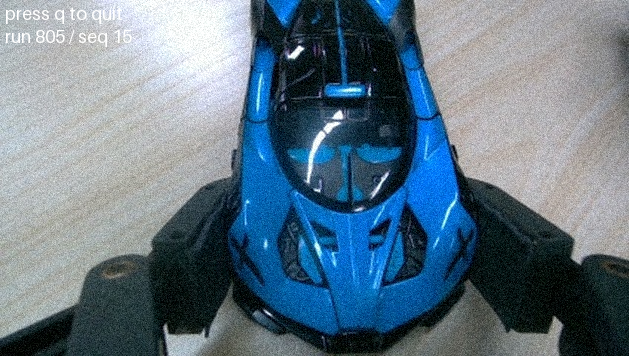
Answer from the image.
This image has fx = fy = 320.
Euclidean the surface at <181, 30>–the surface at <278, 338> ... 15.2 cm
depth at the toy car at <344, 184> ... 7.8 cm
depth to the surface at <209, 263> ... 7.1 cm
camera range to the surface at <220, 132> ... 13.0 cm
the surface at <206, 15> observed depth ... 16.9 cm
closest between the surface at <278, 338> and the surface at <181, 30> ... the surface at <278, 338>
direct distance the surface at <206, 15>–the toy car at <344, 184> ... 14.2 cm
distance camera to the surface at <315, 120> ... 8.2 cm
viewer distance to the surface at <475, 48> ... 15.6 cm
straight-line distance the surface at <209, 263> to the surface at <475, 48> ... 15.6 cm
